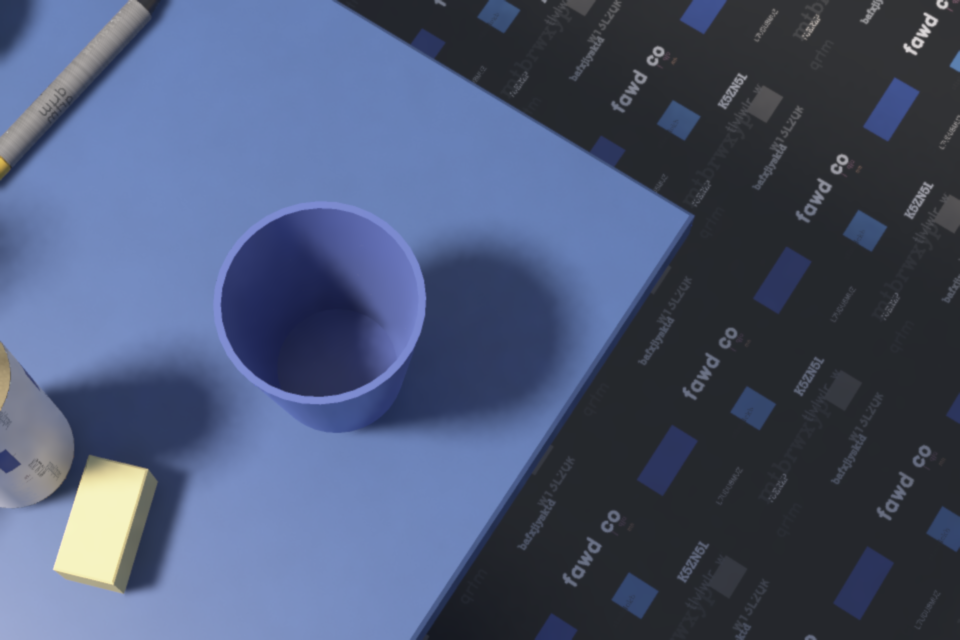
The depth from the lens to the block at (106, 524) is 86 cm.
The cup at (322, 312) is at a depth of 91 cm.
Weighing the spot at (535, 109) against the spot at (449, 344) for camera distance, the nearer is the spot at (449, 344).
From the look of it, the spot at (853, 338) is 171 cm from the camera.
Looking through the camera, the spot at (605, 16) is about 180 cm away.
